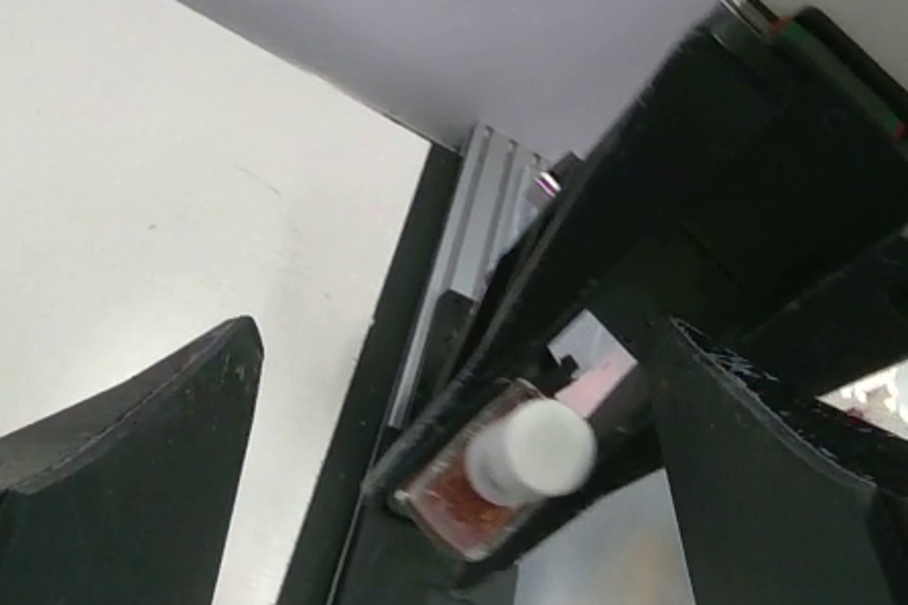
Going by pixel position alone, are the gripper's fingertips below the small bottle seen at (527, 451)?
No.
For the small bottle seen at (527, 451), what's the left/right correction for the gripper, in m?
Estimate: 0.013 metres to the right.
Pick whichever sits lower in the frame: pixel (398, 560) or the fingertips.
Pixel (398, 560) is lower in the frame.
